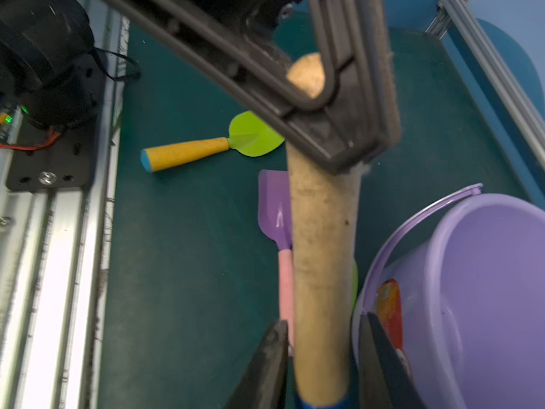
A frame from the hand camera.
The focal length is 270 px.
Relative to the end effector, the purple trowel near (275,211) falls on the left.
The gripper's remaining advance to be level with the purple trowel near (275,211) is 24.4 cm.
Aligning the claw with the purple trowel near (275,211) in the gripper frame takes 5.0 cm left and 10.4 cm down.
